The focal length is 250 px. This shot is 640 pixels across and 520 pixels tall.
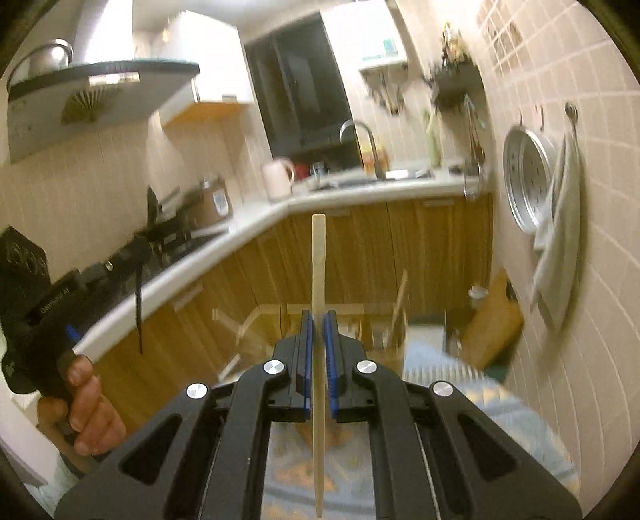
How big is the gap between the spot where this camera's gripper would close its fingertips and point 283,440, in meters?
0.26

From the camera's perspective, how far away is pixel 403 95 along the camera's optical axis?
4.104 feet

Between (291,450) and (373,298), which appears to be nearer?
(291,450)

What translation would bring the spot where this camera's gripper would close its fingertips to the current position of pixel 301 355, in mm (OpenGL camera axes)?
(-8, -1, 36)

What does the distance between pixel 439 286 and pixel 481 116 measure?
0.86 metres

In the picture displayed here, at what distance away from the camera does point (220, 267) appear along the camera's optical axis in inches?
34.07

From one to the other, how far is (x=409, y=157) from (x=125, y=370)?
1791mm

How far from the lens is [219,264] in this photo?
86.2 cm

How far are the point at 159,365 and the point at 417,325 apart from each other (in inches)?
51.35

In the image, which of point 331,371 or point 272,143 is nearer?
point 331,371

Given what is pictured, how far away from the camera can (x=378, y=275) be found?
4.252 ft

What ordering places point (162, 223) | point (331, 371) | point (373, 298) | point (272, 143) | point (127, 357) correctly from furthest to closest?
point (272, 143) → point (373, 298) → point (162, 223) → point (127, 357) → point (331, 371)

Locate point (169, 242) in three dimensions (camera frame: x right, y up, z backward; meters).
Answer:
(-0.687, 0.083, -0.976)

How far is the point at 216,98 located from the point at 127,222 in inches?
32.05

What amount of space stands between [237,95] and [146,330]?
1.38 m

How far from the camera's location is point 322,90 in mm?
1459

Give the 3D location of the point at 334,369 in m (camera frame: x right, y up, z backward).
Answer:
(0.005, -0.038, -0.082)

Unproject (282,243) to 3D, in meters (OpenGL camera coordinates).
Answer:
(-0.188, 0.090, -1.246)

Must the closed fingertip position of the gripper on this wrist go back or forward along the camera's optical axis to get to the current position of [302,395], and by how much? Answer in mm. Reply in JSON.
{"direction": "back", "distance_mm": 53}

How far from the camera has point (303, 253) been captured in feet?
4.58

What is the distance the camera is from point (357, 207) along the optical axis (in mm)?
1153

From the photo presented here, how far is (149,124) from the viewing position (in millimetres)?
1000

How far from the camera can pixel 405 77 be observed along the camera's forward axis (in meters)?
1.16

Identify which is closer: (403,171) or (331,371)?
(331,371)

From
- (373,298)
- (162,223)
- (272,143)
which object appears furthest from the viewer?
(272,143)

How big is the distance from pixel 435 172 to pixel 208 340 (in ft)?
4.58

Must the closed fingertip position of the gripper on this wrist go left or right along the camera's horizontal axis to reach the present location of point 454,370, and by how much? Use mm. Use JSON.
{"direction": "right", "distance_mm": 204}
